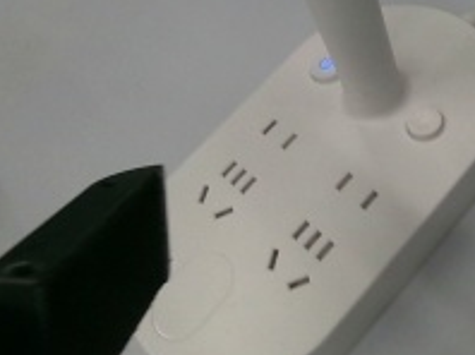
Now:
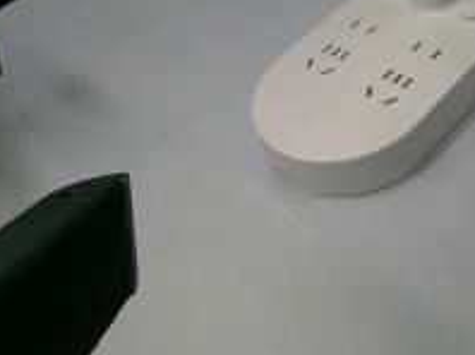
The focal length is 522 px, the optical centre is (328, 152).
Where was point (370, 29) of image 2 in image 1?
[287, 141]
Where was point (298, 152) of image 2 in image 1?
out of view
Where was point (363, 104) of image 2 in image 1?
[263, 283]
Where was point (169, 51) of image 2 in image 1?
[61, 115]
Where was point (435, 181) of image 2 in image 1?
out of view
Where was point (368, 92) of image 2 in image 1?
[271, 261]
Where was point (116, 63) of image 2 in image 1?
[1, 128]
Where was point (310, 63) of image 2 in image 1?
[204, 195]
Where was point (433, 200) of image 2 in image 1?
out of view
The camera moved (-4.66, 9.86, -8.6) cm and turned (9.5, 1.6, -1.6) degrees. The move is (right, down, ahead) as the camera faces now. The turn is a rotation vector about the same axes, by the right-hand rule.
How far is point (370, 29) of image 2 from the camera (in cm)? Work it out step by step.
Match in image 1: (287, 141)
Lens distortion: small
Corrected for the turn = (287, 141) rotated by (-9.5, -1.6, 1.6) degrees = (271, 227)
Shift in y = 227 - 29 = 198 px
Pixels from centre = 227 - 152 = 75 px
Depth = (focal length * move down - pixels from centre * move ahead) / shift = (522 * 9.86 - 75 * (-8.6)) / 198 = (5146.92 - (-645)) / 198 = 5791.92 / 198 = 29.3 cm
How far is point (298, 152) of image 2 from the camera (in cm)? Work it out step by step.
Match in image 1: out of view, so can't triangulate
Depth ~ 25.0 cm
